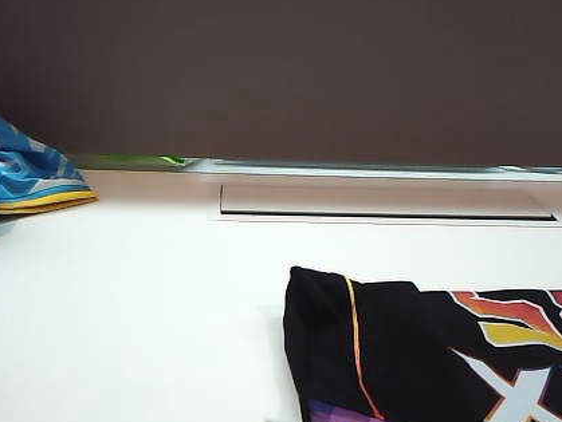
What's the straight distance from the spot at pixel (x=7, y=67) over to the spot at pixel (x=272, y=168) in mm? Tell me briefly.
About 329 millimetres.
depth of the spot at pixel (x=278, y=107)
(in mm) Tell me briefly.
737 millimetres or so.
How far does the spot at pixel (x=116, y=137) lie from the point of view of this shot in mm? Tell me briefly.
Around 746 millimetres.
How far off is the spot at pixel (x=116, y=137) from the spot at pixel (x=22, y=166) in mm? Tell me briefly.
Approximately 129 millimetres.
